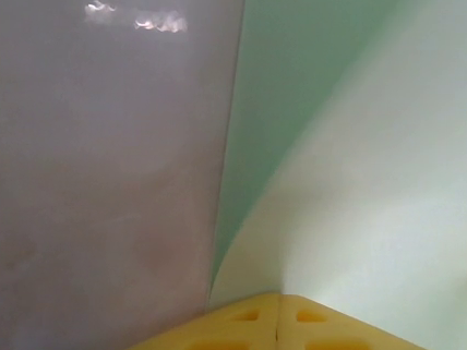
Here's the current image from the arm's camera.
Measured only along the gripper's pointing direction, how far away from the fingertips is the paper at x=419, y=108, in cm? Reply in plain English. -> To be level with the paper at x=419, y=108, the gripper must still advance 1.5 centimetres.
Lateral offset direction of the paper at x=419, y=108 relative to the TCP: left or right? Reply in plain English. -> To center on the paper at x=419, y=108, the arm must translate right.
